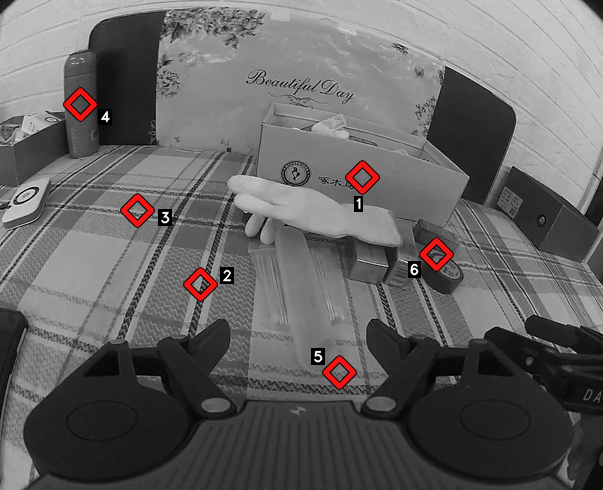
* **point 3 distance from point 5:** 26cm
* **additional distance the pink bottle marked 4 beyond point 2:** 10cm
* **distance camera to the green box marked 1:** 33cm
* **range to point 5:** 18cm
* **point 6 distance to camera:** 29cm
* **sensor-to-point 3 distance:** 27cm
